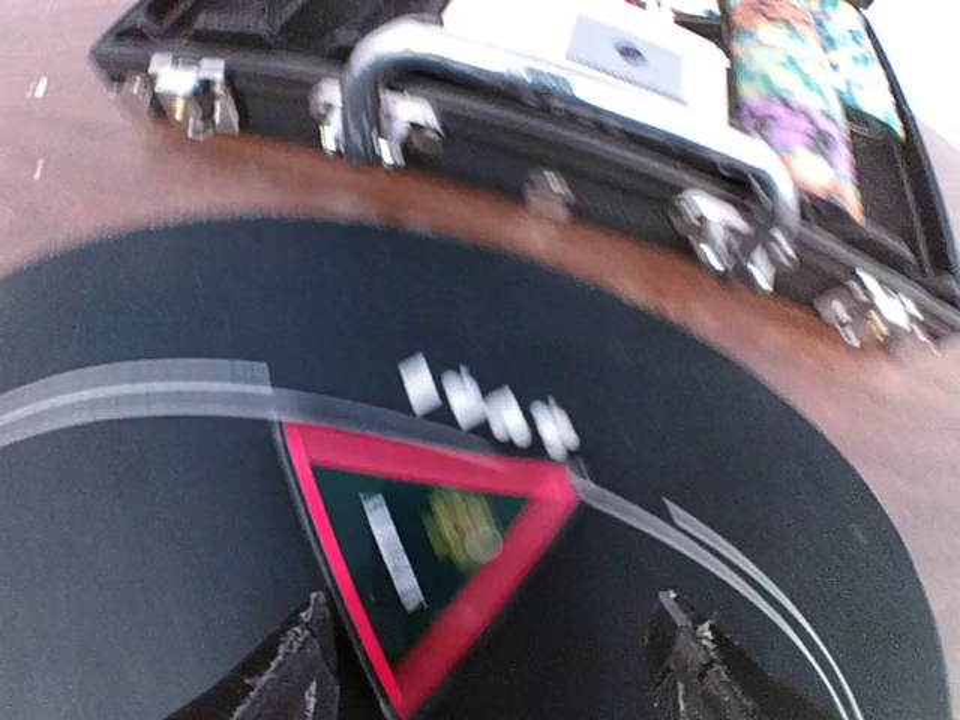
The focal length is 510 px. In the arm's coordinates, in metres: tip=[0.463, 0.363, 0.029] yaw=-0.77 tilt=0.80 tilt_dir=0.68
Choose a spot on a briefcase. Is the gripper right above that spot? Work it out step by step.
Briefcase: at (495, 143)
Spot straight below the gripper: (496, 628)
Gap right in the picture ~ 0.000 m
Gap up in the picture ~ 0.106 m
Picture right, in the arm's axes = (cos(yaw), sin(yaw)) = (cos(-0.77), sin(-0.77)) = (0.718, -0.696)
Picture up, in the arm's axes = (-sin(yaw), cos(yaw)) = (0.696, 0.718)
Move = gap right * picture right + gap up * picture up = 0.000 * (0.718, -0.696) + 0.106 * (0.696, 0.718) = (0.074, 0.076) m
Goal = tip + move = (0.463, 0.363) + (0.074, 0.076) = (0.537, 0.439) m
Distance to move = sqrt(0.074**2 + 0.076**2) = 0.106 m
Lined up (within 0.02 m)? 0.106 >= 0.02, so no
